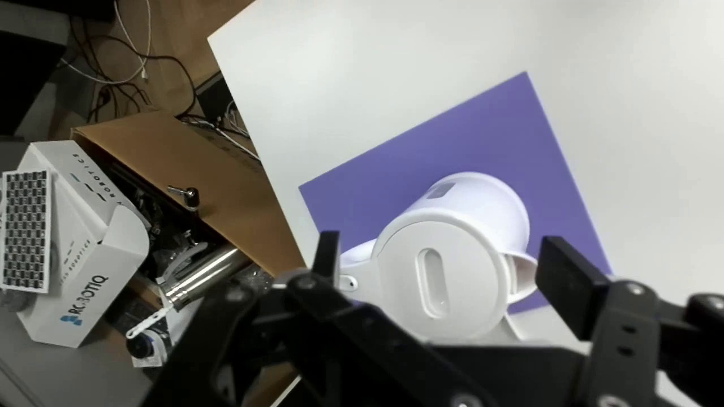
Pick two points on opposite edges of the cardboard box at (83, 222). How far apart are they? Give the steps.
Actual size ≈ 51.5 cm
Edge pixels: (83, 151), (83, 339)
Size in the image = 339 - 151 = 188 px
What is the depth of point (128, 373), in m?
1.19
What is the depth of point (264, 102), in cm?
58.7
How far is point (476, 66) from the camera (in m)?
0.47
